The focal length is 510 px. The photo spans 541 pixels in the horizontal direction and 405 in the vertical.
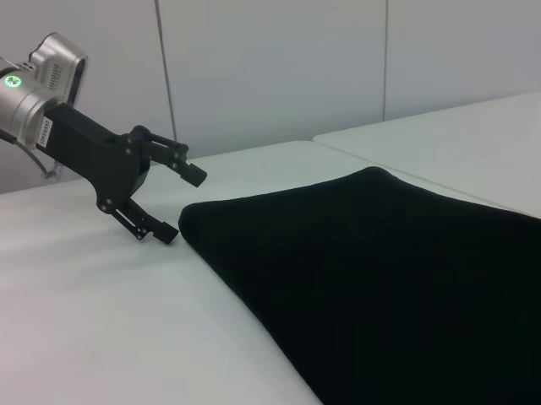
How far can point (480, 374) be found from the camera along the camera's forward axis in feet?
0.962

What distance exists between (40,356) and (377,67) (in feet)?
2.483

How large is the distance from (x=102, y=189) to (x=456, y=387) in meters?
0.320

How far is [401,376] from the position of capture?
294 millimetres

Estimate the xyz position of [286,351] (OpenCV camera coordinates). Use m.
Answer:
(0.007, 0.092, 0.320)

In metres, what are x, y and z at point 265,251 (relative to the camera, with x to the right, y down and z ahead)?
(-0.009, 0.042, 0.452)

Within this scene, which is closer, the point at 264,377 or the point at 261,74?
the point at 264,377

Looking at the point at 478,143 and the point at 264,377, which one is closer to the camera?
the point at 264,377

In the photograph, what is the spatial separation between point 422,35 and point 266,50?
0.995 feet

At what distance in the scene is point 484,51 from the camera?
0.999 meters

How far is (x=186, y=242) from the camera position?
495 mm

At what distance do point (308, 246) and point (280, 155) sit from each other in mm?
329

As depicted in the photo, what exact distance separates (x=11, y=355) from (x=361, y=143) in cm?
59.2

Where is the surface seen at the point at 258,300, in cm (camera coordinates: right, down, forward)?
(-1.3, 7.2, 37.8)

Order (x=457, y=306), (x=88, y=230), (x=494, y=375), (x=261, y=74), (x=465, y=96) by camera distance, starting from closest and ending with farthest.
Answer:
(x=494, y=375)
(x=457, y=306)
(x=88, y=230)
(x=261, y=74)
(x=465, y=96)

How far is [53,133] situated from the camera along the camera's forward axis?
43.4 centimetres

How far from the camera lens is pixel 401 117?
0.978 m

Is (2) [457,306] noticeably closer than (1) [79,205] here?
Yes

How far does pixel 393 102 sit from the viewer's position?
960 millimetres

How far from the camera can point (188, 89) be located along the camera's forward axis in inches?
31.65

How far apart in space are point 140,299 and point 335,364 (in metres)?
0.169

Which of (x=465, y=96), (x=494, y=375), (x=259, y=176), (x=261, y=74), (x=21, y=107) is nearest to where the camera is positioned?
(x=494, y=375)

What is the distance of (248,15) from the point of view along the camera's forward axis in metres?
0.802
